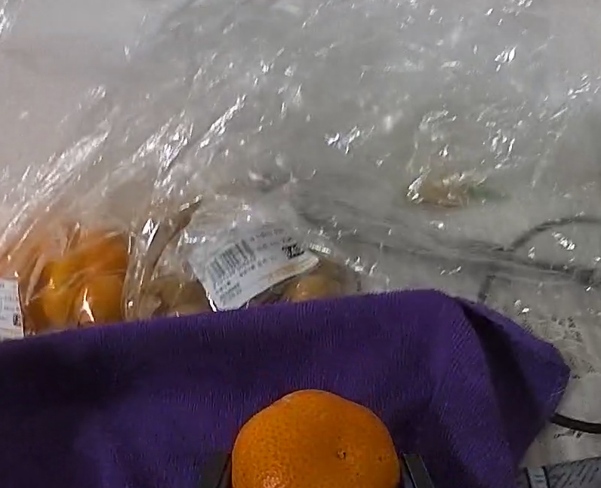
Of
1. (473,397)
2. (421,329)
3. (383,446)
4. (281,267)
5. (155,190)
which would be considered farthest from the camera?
(155,190)

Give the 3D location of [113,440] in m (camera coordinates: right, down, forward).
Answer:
(-0.082, 0.081, 0.176)

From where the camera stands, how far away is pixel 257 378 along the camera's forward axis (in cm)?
17.3

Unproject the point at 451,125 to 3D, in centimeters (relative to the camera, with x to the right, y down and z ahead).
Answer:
(7.8, -6.5, 23.2)

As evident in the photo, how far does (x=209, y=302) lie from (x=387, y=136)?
12.5 centimetres

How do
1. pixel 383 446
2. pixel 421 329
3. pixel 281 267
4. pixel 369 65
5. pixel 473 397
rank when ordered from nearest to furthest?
pixel 383 446 < pixel 473 397 < pixel 421 329 < pixel 281 267 < pixel 369 65

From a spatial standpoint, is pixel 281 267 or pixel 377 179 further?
pixel 377 179

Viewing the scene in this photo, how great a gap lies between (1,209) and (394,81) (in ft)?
0.88

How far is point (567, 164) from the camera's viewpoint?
21.8cm

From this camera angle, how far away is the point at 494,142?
0.23 m

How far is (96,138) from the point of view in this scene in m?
0.28

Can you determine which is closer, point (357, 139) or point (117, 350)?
point (117, 350)

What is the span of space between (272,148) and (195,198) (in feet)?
0.16

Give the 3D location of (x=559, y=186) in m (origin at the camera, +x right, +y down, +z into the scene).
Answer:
(0.136, -0.037, 0.222)

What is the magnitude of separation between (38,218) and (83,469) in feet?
0.61

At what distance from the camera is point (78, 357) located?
0.19m

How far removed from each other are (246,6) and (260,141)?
90mm

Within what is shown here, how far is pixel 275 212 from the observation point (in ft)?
0.70

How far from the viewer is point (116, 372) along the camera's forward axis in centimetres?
18.6

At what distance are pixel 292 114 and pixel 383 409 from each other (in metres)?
0.16

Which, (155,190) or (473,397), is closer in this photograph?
(473,397)

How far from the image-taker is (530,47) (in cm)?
20.9

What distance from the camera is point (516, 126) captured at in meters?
0.22
